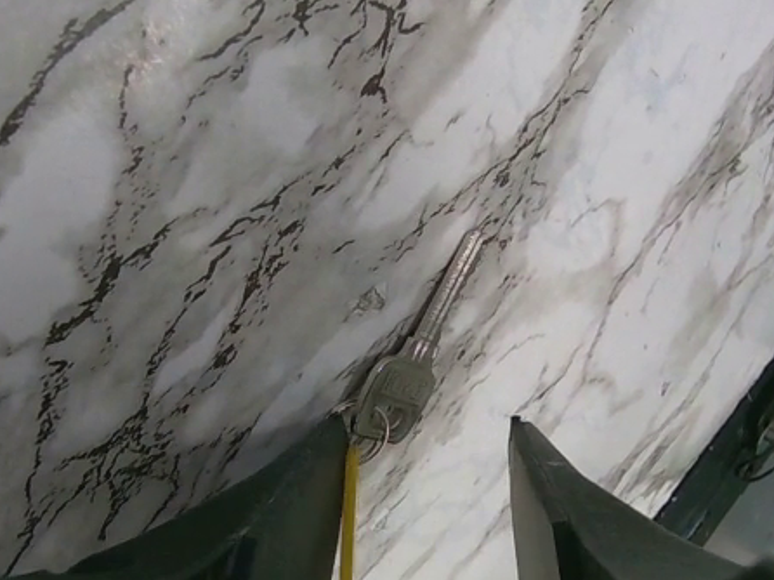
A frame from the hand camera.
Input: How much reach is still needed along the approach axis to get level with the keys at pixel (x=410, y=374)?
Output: 17 mm
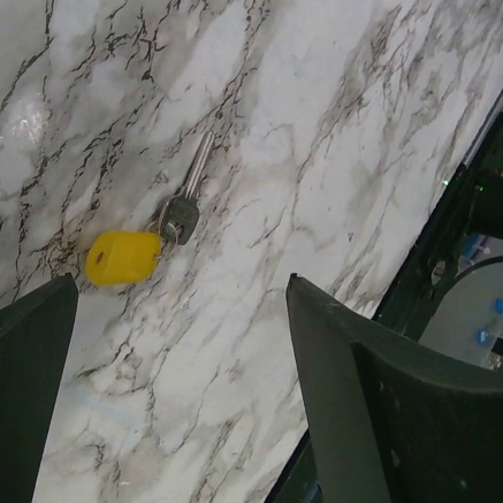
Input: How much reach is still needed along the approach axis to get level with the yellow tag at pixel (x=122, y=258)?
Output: 24 mm
